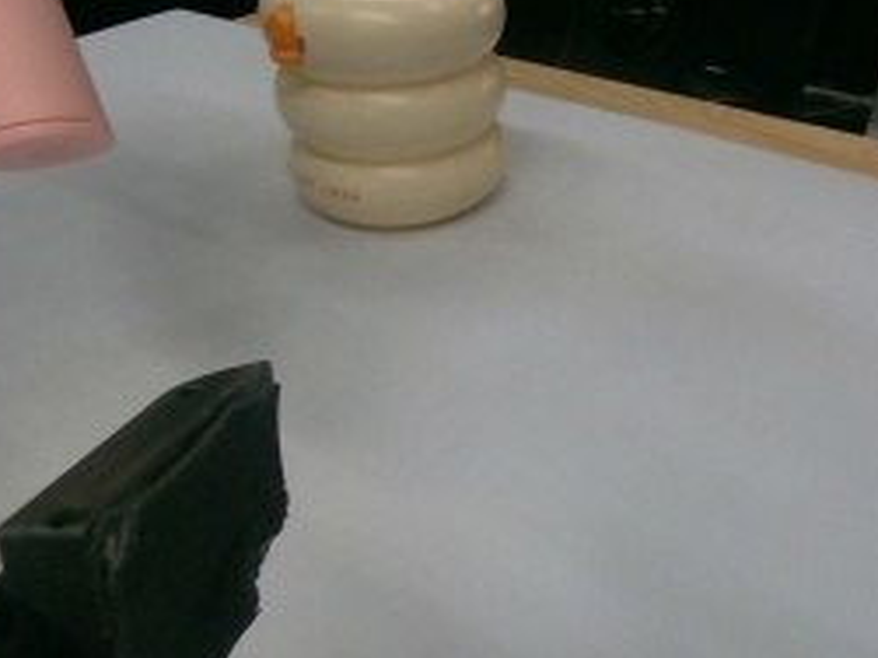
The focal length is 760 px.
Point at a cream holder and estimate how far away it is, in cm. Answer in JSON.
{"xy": [383, 19], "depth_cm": 28.4}
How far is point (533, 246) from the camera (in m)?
0.33
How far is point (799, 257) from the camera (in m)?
0.33
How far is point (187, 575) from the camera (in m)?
0.07
